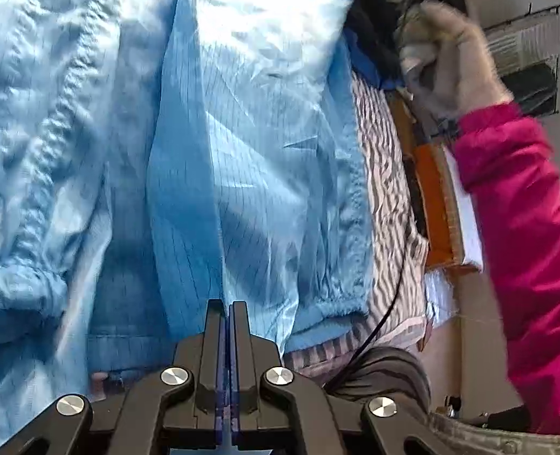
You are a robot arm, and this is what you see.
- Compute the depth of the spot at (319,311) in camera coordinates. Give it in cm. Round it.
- 26 centimeters
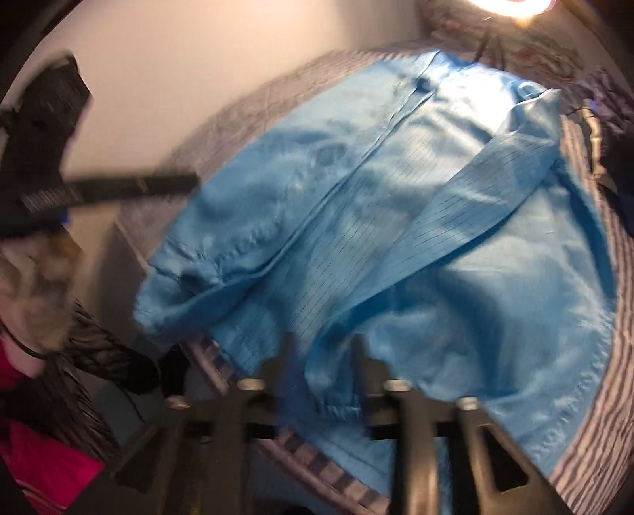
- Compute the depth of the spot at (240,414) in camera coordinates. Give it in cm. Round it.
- 6 centimeters
